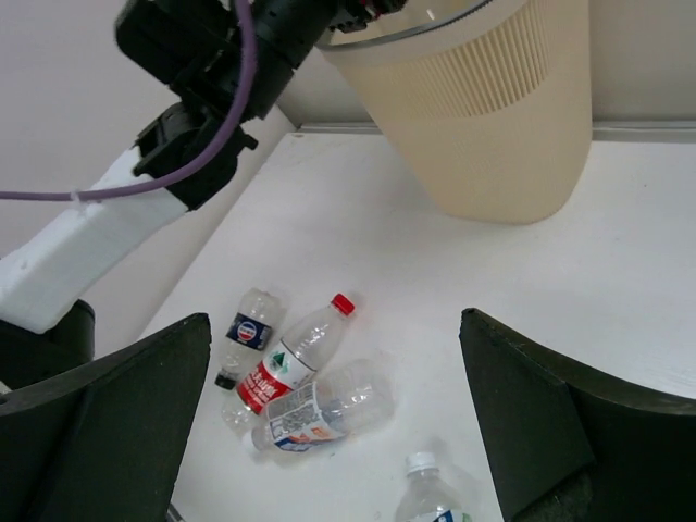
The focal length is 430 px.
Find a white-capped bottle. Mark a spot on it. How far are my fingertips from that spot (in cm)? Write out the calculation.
Where the fingertips would meet: pixel (335, 319), depth ≈ 14.9 cm
White-capped bottle: pixel (349, 399), depth ≈ 52.5 cm
Ahead = object depth - fingertip depth = 52.5 - 14.9 = 37.6 cm
Right of the fingertips ≈ 0.5 cm
Down from the fingertips ≈ 14.7 cm
Distance = sqrt(ahead^2 + right^2 + down^2) = sqrt(37.6^2 + 0.5^2 + 14.7^2) = 40.4 cm
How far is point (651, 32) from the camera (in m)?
0.471
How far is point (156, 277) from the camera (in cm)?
88.0
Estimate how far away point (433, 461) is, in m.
0.453
